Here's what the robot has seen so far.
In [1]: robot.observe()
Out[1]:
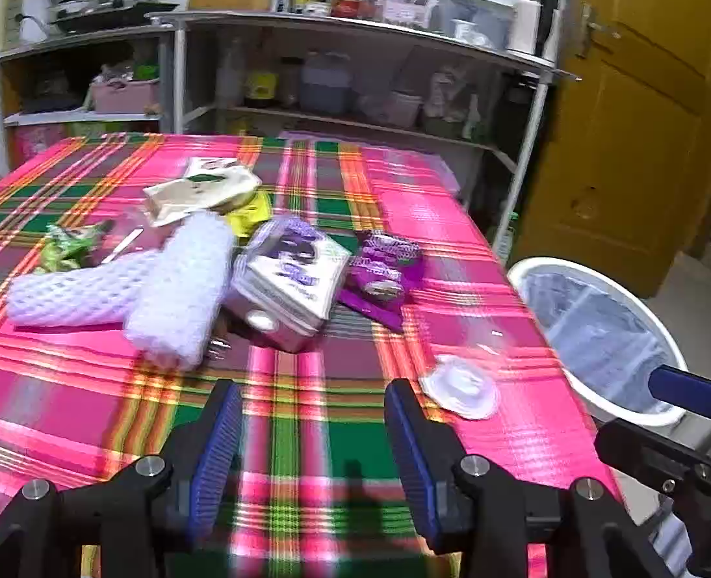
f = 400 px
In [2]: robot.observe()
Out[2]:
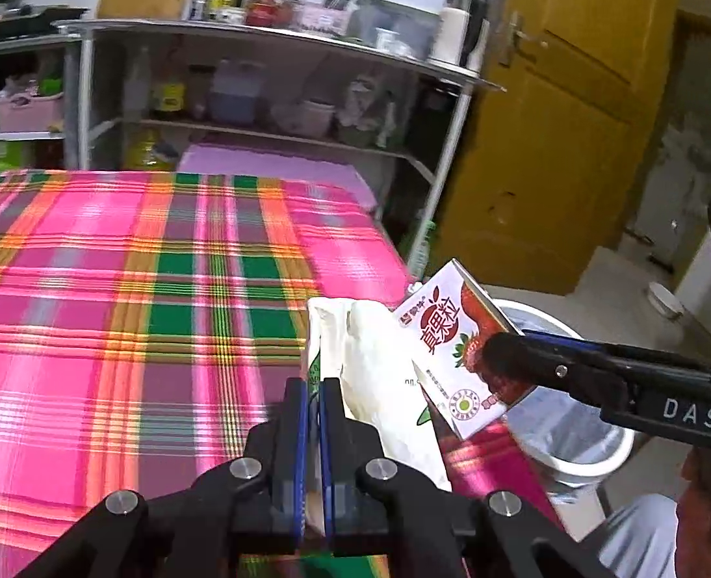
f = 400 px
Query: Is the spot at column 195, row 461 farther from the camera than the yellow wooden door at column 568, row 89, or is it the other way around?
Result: The yellow wooden door at column 568, row 89
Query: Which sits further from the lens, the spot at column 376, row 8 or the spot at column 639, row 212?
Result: The spot at column 639, row 212
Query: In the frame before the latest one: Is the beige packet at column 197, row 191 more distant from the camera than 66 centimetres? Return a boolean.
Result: False
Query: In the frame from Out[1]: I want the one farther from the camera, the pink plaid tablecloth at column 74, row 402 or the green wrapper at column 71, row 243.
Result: The green wrapper
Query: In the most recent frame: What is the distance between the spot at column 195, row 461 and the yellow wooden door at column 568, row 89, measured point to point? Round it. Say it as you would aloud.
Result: One hundred forty-eight centimetres
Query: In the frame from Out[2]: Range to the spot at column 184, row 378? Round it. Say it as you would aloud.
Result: Twenty-three centimetres
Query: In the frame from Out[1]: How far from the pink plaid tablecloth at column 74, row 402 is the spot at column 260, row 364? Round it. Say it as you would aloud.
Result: Eleven centimetres
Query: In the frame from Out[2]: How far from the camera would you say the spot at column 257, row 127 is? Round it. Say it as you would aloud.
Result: One hundred nineteen centimetres
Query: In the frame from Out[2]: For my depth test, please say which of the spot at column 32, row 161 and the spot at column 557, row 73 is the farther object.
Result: The spot at column 557, row 73
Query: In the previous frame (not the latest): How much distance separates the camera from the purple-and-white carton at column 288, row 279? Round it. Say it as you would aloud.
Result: Twenty-one centimetres
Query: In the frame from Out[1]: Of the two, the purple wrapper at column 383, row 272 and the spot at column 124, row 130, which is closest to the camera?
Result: The purple wrapper at column 383, row 272
